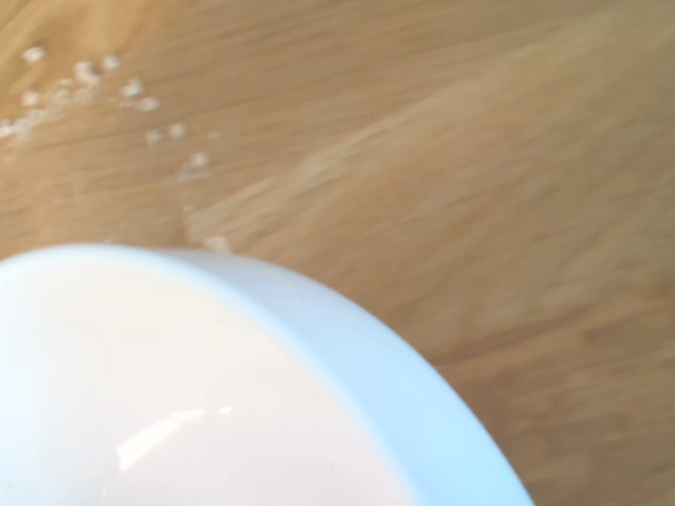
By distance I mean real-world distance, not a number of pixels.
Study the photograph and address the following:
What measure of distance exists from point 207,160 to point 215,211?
13 millimetres

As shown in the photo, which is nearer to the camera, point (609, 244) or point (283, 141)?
point (609, 244)

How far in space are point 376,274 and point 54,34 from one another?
0.403ft

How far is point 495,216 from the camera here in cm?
17.1

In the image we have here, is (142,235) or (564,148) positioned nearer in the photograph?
(564,148)

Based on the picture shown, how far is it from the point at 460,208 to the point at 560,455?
53 millimetres

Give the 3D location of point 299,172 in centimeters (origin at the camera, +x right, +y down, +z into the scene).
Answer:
(-0.9, -1.9, 19.4)

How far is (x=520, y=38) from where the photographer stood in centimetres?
17.0

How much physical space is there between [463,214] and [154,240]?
0.085 meters

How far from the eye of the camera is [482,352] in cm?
17.2

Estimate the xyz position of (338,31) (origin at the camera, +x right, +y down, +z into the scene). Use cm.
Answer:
(0.0, -5.2, 18.9)

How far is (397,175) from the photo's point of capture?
0.182 m

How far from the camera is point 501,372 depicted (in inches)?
6.71

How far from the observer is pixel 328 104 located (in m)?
0.190

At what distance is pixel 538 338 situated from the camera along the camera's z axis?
16.7 centimetres

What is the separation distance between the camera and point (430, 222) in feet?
0.584

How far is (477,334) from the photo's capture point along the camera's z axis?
17.3 centimetres

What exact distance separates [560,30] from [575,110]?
0.017 meters

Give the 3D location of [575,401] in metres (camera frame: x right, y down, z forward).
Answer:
(0.046, 0.029, 0.164)

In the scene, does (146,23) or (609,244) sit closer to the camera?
(609,244)

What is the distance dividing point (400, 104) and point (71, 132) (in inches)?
3.97
